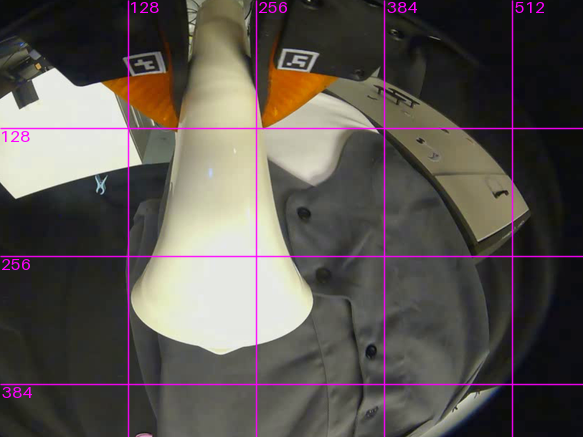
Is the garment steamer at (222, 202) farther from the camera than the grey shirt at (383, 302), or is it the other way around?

grey shirt

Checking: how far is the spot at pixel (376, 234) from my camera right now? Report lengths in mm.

276

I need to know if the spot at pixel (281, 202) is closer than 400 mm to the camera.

Yes

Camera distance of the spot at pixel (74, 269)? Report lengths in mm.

630

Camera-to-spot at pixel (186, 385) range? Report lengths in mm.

145

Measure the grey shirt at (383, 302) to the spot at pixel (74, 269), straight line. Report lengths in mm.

1096

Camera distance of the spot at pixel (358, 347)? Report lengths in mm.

204

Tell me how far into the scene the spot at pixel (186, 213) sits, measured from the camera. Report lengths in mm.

98

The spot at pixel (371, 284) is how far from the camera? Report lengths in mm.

240

